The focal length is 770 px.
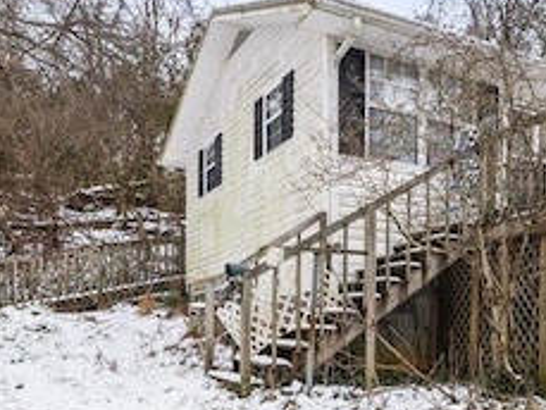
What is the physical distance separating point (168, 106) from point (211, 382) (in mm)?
16375

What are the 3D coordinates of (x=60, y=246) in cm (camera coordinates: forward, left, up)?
(2178, 523, -105)

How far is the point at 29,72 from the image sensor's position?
1791 centimetres

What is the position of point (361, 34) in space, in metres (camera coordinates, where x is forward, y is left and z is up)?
(9.29, -1.08, 2.06)

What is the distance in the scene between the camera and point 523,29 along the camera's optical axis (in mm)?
15015

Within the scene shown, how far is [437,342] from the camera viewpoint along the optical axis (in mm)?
9128

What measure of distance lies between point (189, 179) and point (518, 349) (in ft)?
34.4

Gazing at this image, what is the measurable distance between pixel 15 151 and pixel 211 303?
12.7 metres

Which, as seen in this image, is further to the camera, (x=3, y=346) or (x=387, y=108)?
(x=3, y=346)

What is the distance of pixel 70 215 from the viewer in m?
23.2

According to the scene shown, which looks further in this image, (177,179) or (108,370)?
(177,179)

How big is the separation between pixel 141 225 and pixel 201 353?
11872mm

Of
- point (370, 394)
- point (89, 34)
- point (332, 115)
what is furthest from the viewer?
point (89, 34)

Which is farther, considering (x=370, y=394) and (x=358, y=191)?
(x=358, y=191)

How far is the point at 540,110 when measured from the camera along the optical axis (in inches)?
297

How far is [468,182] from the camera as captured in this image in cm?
802

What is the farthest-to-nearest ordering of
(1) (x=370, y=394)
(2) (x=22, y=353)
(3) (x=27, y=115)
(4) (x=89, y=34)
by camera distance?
(3) (x=27, y=115)
(4) (x=89, y=34)
(2) (x=22, y=353)
(1) (x=370, y=394)

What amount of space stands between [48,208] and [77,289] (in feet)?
19.0

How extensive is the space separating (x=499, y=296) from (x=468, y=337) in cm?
115

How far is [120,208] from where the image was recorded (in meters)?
23.6

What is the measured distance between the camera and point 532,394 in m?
7.43

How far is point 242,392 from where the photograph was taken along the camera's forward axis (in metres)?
8.12

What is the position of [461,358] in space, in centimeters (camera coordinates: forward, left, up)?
(859, -213, -175)
